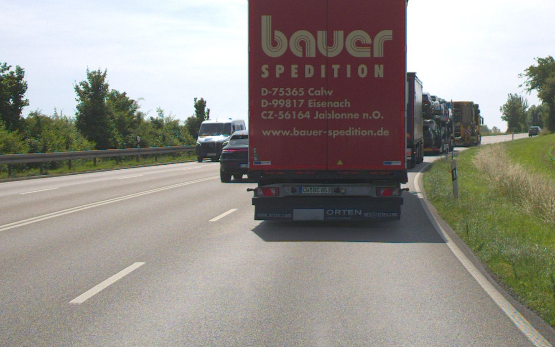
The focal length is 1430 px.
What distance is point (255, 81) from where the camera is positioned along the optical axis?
22.3m

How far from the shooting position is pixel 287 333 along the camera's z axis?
35.6ft

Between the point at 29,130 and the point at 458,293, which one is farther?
the point at 29,130

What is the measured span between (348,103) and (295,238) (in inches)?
114

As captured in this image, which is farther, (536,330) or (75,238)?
(75,238)

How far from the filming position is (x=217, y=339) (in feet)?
34.7

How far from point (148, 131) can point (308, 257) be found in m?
61.9

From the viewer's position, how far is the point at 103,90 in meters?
76.0

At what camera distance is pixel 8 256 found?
58.2 ft

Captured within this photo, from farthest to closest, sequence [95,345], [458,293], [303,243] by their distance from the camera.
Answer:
[303,243] → [458,293] → [95,345]

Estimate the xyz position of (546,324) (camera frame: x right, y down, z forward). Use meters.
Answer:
(2.16, 1.21, 11.51)

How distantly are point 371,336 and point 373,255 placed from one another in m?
7.07

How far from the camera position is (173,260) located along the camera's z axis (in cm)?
1702

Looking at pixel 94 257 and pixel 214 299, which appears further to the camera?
pixel 94 257

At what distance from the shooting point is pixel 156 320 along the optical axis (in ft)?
38.1

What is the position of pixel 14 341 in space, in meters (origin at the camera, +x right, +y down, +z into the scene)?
(-1.92, 1.21, 10.52)

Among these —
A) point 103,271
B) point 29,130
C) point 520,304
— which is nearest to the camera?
point 520,304

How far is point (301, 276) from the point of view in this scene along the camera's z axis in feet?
50.0

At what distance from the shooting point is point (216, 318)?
464 inches

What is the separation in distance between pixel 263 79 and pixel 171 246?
423 centimetres

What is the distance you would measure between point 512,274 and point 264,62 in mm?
7819

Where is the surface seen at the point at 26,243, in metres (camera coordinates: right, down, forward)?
(-3.47, 0.96, 19.96)

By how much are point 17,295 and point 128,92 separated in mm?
67064
